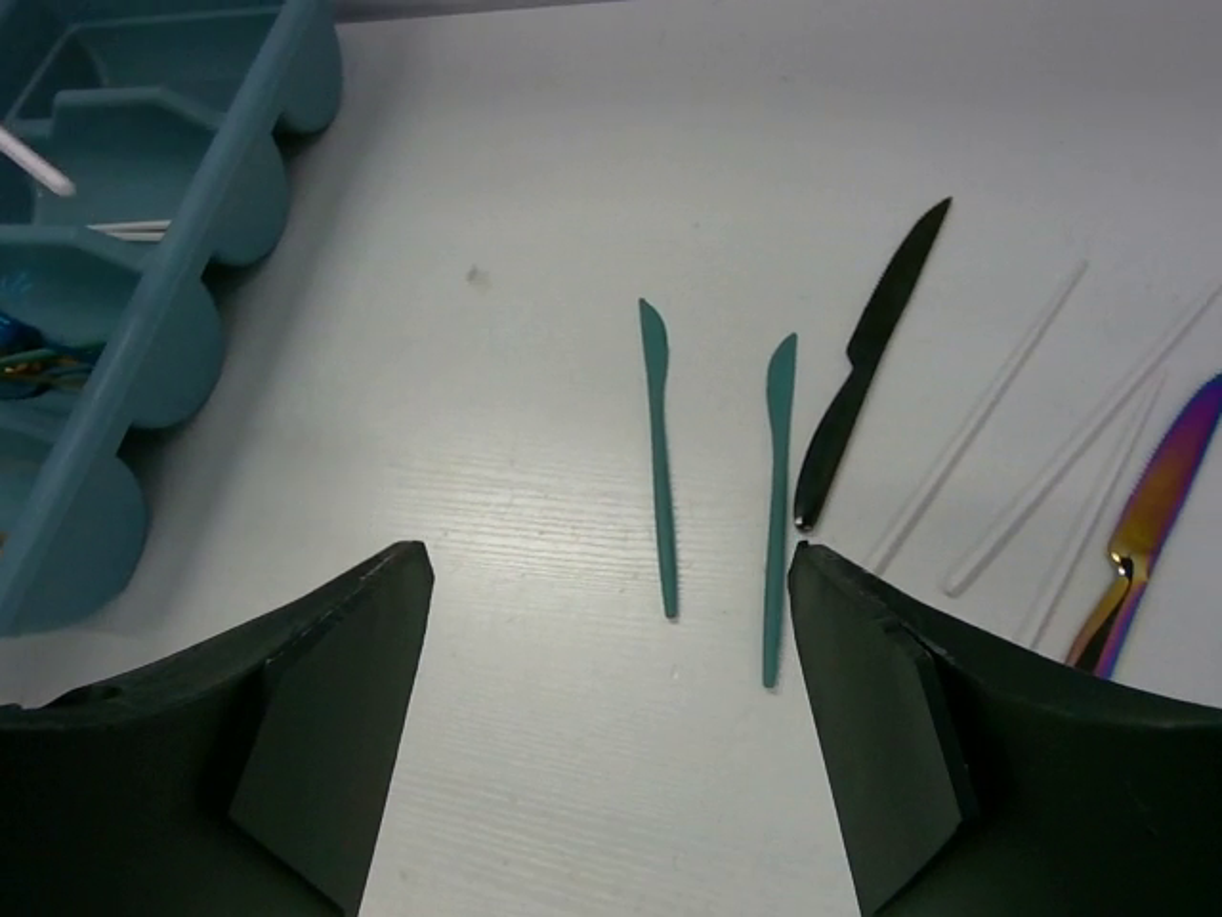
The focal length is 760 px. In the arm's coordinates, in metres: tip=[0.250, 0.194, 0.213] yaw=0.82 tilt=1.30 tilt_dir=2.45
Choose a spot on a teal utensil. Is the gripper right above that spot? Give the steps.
Teal utensil: pixel (783, 363)
Going straight down, the gripper lands at: (709, 699)
Gap right in the image ≈ 0.048 m
Gap up in the image ≈ 0.171 m
Image right, in the arm's axes = (cos(yaw), sin(yaw)) = (cos(0.82), sin(0.82)) = (0.682, 0.731)
Image up, in the arm's axes = (-sin(yaw), cos(yaw)) = (-0.731, 0.682)
Move = gap right · image right + gap up · image up = 0.048 · (0.682, 0.731) + 0.171 · (-0.731, 0.682) = (-0.092, 0.152) m
Goal = tip + move = (0.250, 0.194) + (-0.092, 0.152) = (0.158, 0.346) m
Length of the move = √((-0.092)² + 0.152²) = 0.178 m
Lined up (within 0.02 m)? 0.178 ≥ 0.02, so no
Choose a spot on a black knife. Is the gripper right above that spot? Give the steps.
Black knife: pixel (902, 276)
Going straight down, the gripper lands at: (709, 699)
Gap right in the image ≈ 0.116 m
Gap up in the image ≈ 0.217 m
Image right, in the arm's axes = (cos(yaw), sin(yaw)) = (cos(0.82), sin(0.82)) = (0.682, 0.731)
Image up, in the arm's axes = (-sin(yaw), cos(yaw)) = (-0.731, 0.682)
Move = gap right · image right + gap up · image up = 0.116 · (0.682, 0.731) + 0.217 · (-0.731, 0.682) = (-0.080, 0.233) m
Goal = tip + move = (0.250, 0.194) + (-0.080, 0.233) = (0.170, 0.427) m
Length of the move = √((-0.080)² + 0.233²) = 0.246 m
Lined up (within 0.02 m)? 0.246 ≥ 0.02, so no
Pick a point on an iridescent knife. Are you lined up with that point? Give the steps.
Iridescent knife: pixel (1165, 486)
Going straight down, the gripper lands at: (709, 699)
Gap right in the image ≈ 0.208 m
Gap up in the image ≈ 0.085 m
Image right, in the arm's axes = (cos(yaw), sin(yaw)) = (cos(0.82), sin(0.82)) = (0.682, 0.731)
Image up, in the arm's axes = (-sin(yaw), cos(yaw)) = (-0.731, 0.682)
Move = gap right · image right + gap up · image up = 0.208 · (0.682, 0.731) + 0.085 · (-0.731, 0.682) = (0.080, 0.210) m
Goal = tip + move = (0.250, 0.194) + (0.080, 0.210) = (0.330, 0.404) m
Length of the move = √(0.080² + 0.210²) = 0.225 m
Lined up (within 0.02 m)? 0.225 ≥ 0.02, so no
